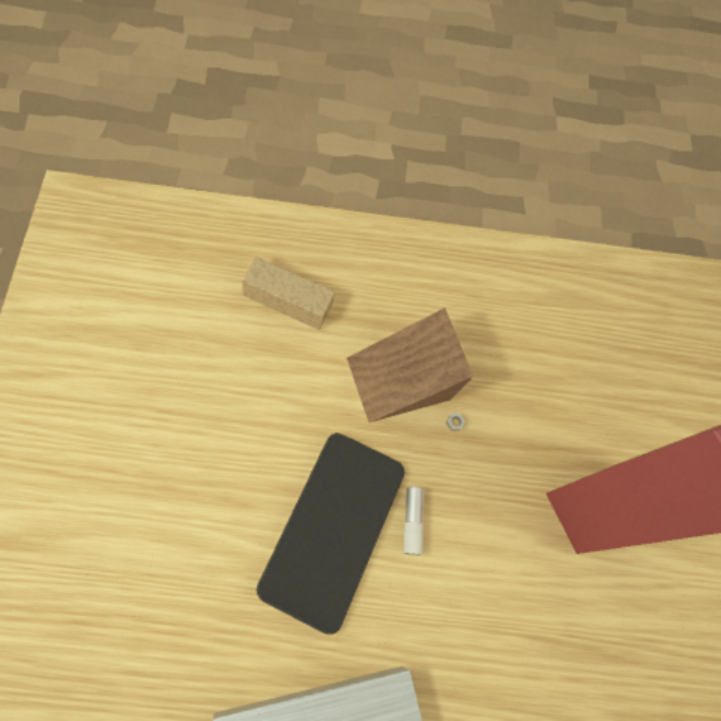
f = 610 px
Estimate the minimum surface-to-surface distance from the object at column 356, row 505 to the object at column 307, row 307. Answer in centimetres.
9.4

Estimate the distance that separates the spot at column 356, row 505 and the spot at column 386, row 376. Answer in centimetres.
10.8

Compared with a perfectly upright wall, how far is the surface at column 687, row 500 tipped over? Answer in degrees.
0

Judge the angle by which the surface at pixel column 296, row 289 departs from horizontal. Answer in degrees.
0

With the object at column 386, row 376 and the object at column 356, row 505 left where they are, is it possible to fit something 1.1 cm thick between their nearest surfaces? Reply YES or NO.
YES

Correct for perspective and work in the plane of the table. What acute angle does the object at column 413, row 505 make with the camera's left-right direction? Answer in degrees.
86

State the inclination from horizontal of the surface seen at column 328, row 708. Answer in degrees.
0

